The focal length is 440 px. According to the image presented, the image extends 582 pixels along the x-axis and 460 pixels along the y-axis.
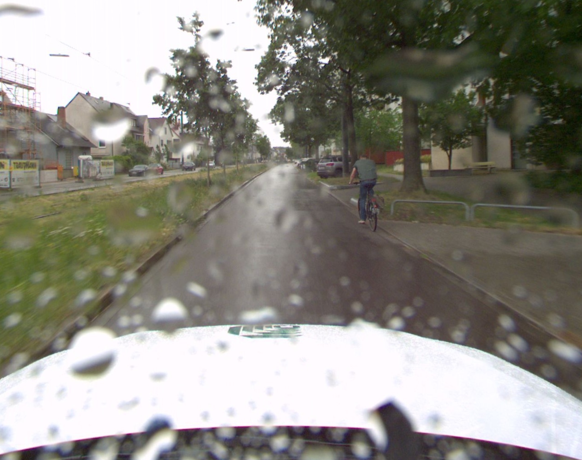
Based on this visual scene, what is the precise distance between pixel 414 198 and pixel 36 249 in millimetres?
10001

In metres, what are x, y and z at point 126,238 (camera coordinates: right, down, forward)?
(-2.53, 0.13, 6.70)

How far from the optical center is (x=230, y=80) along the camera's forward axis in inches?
707

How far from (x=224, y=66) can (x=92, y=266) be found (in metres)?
14.5

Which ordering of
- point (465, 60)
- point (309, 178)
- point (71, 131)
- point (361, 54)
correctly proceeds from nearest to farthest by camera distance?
point (465, 60) < point (361, 54) < point (309, 178) < point (71, 131)

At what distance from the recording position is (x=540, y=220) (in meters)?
9.75

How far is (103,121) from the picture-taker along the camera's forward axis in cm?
6159

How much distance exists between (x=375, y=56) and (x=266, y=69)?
35.7 ft

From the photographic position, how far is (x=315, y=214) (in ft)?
40.7

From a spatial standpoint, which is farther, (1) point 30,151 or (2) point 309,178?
(1) point 30,151

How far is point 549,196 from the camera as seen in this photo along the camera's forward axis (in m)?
14.5

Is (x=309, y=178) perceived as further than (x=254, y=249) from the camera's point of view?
Yes

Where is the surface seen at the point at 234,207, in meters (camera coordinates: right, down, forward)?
(-1.83, -0.71, 13.84)

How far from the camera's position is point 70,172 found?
44.4 m

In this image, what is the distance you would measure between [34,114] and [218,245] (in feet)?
134

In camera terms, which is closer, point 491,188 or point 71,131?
point 491,188

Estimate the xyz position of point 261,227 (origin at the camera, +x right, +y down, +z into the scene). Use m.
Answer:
(-0.69, -0.08, 9.96)

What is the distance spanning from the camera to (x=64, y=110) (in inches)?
2031

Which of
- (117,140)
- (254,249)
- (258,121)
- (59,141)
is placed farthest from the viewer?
(117,140)

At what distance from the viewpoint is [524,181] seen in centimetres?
1673

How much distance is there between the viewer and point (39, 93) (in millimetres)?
41324

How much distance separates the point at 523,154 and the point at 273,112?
32.7 metres

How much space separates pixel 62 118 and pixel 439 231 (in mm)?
53992
